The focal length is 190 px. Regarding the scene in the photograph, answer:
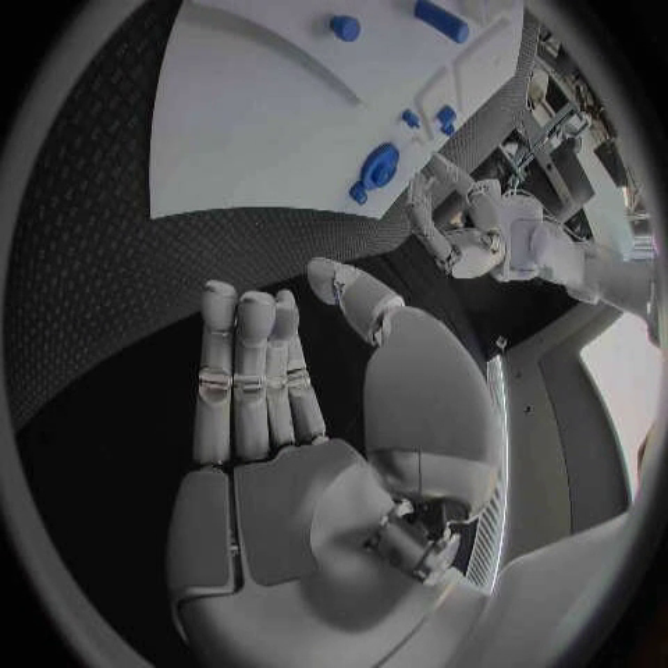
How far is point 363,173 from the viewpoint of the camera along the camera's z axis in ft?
0.666

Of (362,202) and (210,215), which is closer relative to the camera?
(210,215)

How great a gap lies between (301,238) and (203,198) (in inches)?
6.41

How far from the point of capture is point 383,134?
6.48 inches

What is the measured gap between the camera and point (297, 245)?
0.271m

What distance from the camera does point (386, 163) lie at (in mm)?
191

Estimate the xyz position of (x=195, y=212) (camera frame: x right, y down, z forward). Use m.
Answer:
(-0.110, -0.080, 0.119)

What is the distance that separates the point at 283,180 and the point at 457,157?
45.2cm

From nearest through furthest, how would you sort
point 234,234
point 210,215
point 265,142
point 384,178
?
point 265,142, point 210,215, point 234,234, point 384,178

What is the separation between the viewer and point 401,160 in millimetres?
228

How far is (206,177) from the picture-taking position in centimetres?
10.1

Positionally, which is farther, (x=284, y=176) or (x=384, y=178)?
(x=384, y=178)

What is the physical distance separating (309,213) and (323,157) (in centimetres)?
7.4

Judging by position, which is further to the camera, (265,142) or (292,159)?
(292,159)

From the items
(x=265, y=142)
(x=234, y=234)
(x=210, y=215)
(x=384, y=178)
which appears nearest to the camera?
(x=265, y=142)

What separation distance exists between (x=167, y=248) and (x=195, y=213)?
3.7cm

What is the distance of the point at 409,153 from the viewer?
0.729ft

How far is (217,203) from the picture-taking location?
0.126m

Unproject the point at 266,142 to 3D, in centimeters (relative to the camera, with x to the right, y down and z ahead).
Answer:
(-4.7, -11.6, 11.0)

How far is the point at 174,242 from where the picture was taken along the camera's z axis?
12.4 centimetres

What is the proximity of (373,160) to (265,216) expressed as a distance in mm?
138

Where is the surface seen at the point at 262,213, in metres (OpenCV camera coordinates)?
(-0.069, -0.100, 0.174)
